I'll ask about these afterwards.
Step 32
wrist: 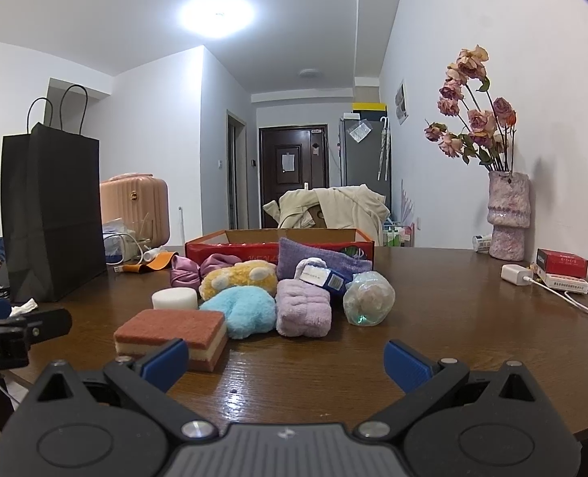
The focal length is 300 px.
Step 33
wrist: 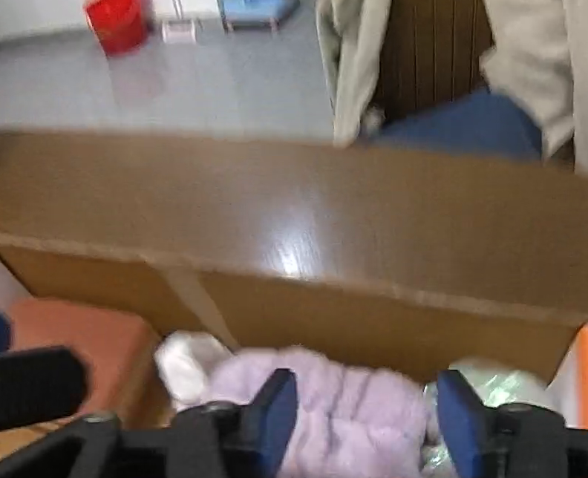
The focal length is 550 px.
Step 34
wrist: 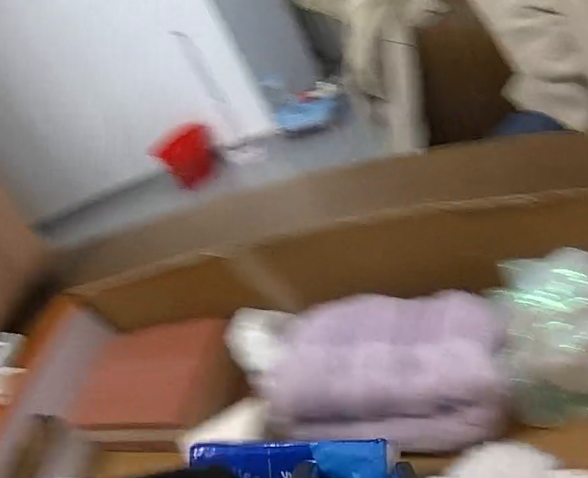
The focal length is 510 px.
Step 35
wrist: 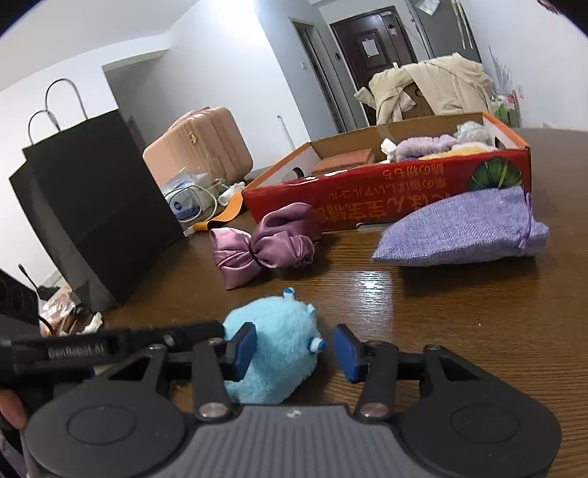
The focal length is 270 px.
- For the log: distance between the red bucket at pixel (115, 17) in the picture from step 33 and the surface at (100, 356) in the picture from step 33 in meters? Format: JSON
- {"value_m": 2.70}
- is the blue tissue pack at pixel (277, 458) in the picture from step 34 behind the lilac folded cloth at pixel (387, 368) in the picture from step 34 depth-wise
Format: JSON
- {"value": false}
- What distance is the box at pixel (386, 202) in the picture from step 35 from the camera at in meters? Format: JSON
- {"value_m": 0.25}
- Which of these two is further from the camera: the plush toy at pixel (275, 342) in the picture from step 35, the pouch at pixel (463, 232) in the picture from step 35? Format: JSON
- {"value": "pouch"}
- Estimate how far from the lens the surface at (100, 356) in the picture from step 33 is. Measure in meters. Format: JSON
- {"value_m": 0.26}
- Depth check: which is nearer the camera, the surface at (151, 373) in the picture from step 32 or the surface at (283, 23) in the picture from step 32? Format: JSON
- {"value": "surface at (151, 373) in the picture from step 32"}
